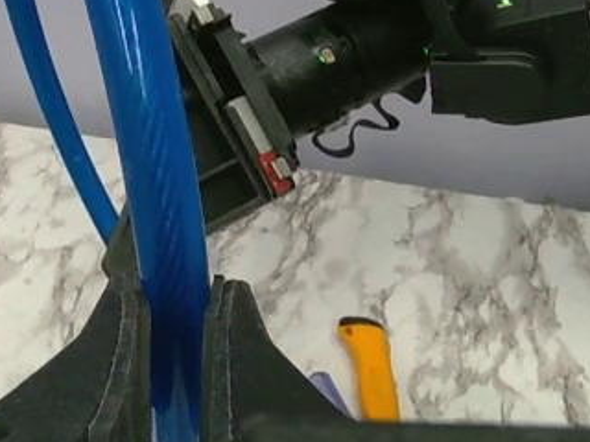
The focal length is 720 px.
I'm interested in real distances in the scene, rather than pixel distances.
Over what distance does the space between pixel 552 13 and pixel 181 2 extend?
0.549ft

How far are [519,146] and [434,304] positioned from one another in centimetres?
20.8

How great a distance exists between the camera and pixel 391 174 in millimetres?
818

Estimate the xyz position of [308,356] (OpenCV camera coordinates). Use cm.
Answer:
(1.1, 11.7, 63.4)

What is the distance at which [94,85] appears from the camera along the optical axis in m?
0.820

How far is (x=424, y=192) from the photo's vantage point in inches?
30.93

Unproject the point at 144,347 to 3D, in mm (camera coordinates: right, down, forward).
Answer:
(-22, 19, 106)

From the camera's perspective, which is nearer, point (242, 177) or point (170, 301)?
point (170, 301)

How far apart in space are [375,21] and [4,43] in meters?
0.599

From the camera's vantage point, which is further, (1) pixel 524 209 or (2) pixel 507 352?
(1) pixel 524 209

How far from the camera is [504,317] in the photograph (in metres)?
0.672

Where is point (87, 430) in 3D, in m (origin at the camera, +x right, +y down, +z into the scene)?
(-0.021, 0.021, 0.072)

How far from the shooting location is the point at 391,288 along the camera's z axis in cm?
69.0

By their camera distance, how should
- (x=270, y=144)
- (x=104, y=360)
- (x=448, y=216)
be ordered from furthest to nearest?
(x=448, y=216), (x=270, y=144), (x=104, y=360)

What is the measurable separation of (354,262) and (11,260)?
13.31 inches

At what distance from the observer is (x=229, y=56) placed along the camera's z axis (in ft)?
1.082

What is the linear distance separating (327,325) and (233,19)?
1.052 feet

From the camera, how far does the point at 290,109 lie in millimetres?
350

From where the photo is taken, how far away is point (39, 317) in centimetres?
64.9

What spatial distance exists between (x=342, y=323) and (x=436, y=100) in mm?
311

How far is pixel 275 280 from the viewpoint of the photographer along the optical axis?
0.691 meters

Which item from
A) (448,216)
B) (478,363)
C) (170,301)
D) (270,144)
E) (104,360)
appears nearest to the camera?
(104,360)

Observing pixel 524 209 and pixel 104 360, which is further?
pixel 524 209
